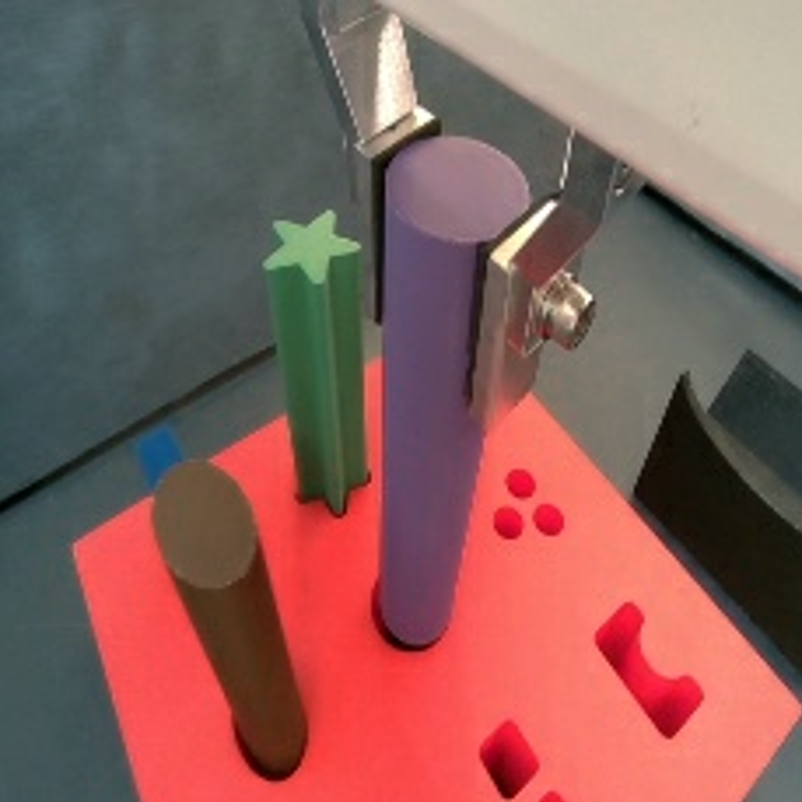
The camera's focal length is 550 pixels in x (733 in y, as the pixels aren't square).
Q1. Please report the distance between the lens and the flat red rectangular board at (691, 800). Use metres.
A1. Approximately 0.204 m

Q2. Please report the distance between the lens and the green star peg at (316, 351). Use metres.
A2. Approximately 0.210 m

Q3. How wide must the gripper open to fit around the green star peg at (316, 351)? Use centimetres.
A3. Approximately 3.2 cm

